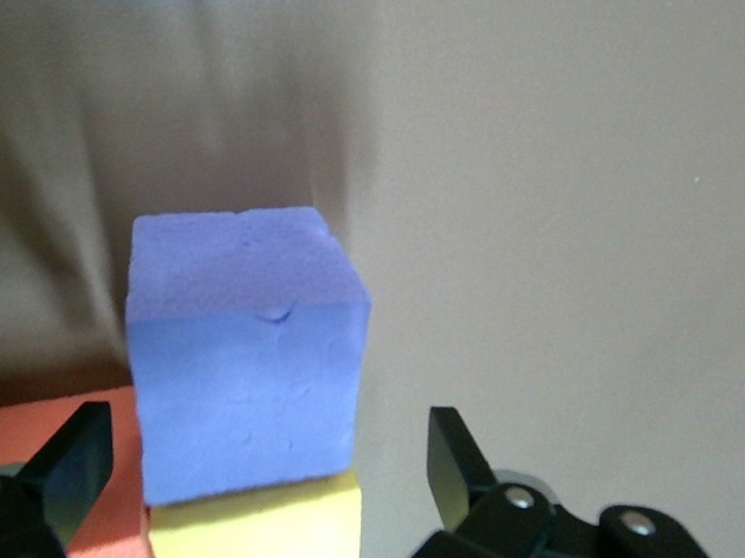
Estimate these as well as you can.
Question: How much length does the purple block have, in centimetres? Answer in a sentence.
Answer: Measured end to end, the purple block is approximately 7.9cm.

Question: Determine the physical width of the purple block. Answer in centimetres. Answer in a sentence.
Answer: Edge to edge, the purple block spans 5.5cm.

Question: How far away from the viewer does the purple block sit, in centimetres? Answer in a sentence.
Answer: The distance from the camera to the purple block is 12.5cm.

